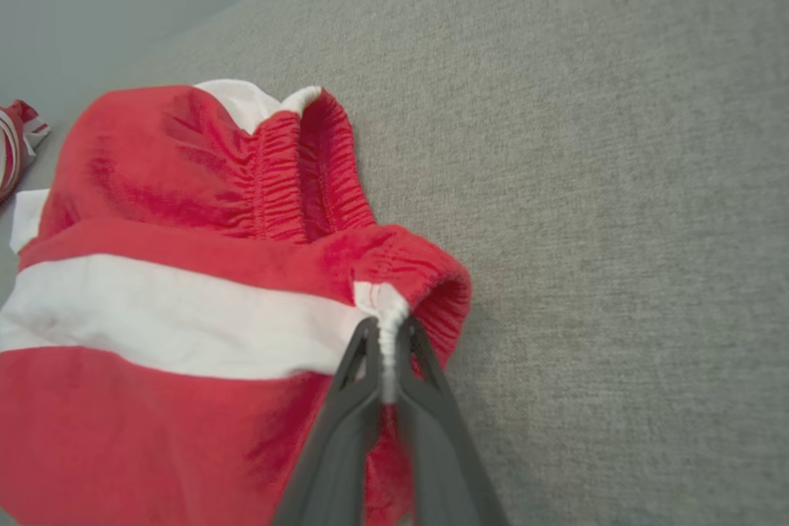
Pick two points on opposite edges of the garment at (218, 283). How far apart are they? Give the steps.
True size ≈ 19.6 cm
Endpoints: (4, 508), (352, 144)
Size in the image = √((352 - 4)² + (508 - 144)²) = 504 px
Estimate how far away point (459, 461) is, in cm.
6.2
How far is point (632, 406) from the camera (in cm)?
10.1
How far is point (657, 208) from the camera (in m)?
0.12
